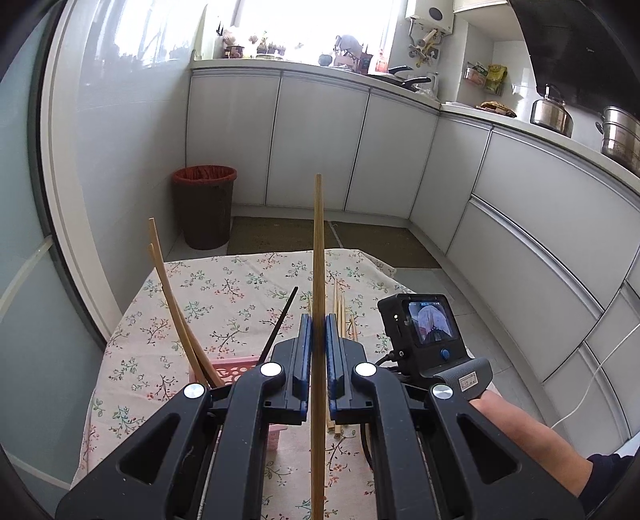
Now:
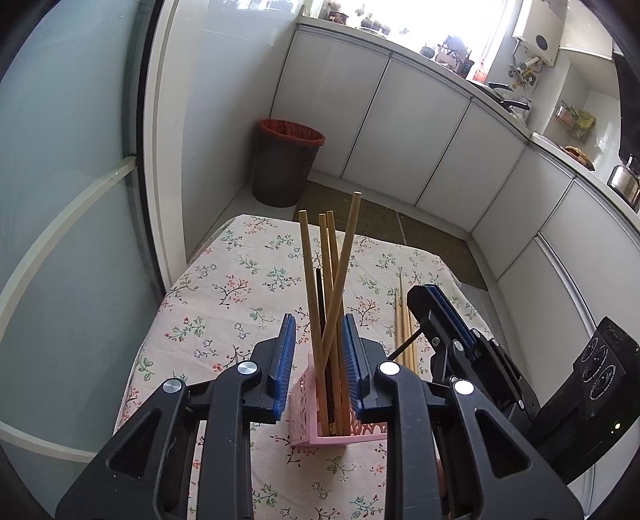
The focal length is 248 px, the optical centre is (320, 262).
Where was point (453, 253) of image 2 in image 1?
[394, 242]
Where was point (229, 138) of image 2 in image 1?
[147, 196]
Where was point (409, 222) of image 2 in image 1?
[343, 227]
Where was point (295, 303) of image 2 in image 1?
[209, 328]
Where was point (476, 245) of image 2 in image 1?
[417, 227]
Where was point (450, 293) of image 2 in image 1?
[374, 281]
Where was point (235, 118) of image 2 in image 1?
[148, 177]
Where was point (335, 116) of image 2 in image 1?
[244, 148]
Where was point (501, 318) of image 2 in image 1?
[462, 288]
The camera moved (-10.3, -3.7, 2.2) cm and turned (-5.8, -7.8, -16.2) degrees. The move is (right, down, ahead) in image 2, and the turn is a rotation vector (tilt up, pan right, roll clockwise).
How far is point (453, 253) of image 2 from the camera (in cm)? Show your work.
Match in image 1: (394, 242)
Lens distortion: too large to triangulate
Estimated depth ≈ 114.5 cm
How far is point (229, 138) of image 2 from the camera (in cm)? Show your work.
Match in image 1: (147, 196)
Lens distortion: too large to triangulate
Estimated depth ≈ 64.4 cm
